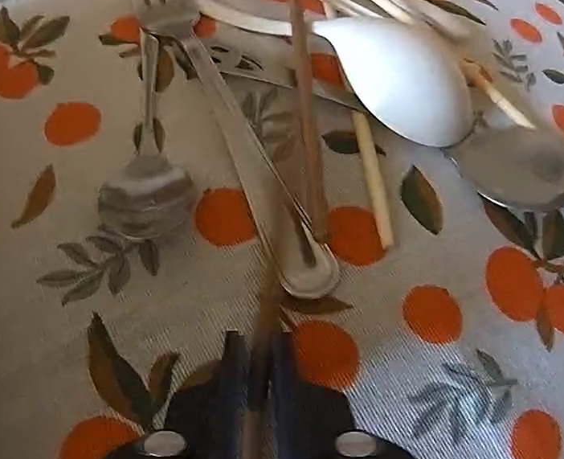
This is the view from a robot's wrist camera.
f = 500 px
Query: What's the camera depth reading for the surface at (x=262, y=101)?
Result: 17.7 centimeters
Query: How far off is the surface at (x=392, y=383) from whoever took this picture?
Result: 13.2 centimeters
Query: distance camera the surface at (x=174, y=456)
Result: 7.4 centimeters
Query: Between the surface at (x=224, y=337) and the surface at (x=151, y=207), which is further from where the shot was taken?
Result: the surface at (x=151, y=207)
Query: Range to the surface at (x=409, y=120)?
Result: 16.6 centimeters
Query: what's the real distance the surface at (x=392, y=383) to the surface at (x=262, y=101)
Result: 10.8 centimeters
